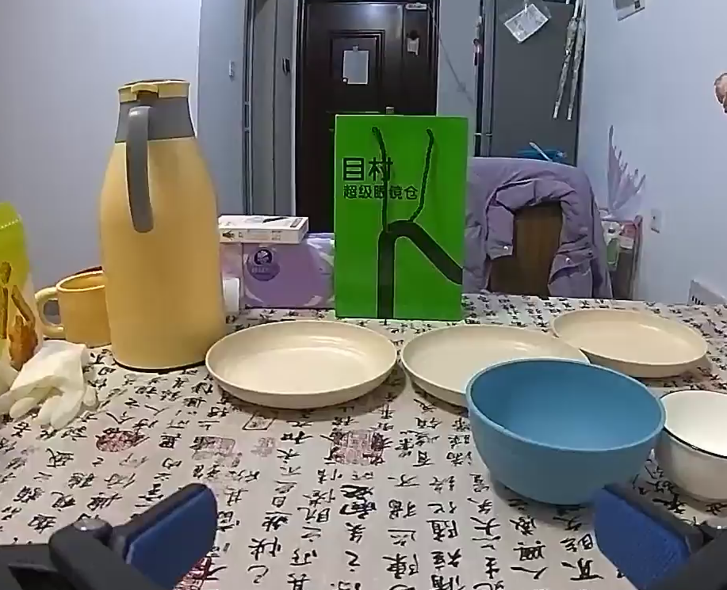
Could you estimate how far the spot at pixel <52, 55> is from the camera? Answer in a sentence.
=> Along the camera's viewing axis, the spot at pixel <52, 55> is 2.83 m out.
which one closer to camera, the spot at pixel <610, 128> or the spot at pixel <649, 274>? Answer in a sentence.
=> Depth-wise, of the spot at pixel <610, 128> and the spot at pixel <649, 274>, the nearer is the spot at pixel <649, 274>.
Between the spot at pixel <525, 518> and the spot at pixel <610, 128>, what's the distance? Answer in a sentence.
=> A string stretched from the spot at pixel <525, 518> to the spot at pixel <610, 128> would measure 2.67 m.
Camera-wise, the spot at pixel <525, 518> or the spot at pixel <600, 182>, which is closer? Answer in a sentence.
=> The nearer to the camera, of the spot at pixel <525, 518> and the spot at pixel <600, 182>, is the spot at pixel <525, 518>.
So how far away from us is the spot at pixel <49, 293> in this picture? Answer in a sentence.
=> The image puts the spot at pixel <49, 293> at a depth of 0.72 m.
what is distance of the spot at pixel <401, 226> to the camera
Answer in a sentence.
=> Seen from the camera, the spot at pixel <401, 226> lies at a depth of 0.79 m.
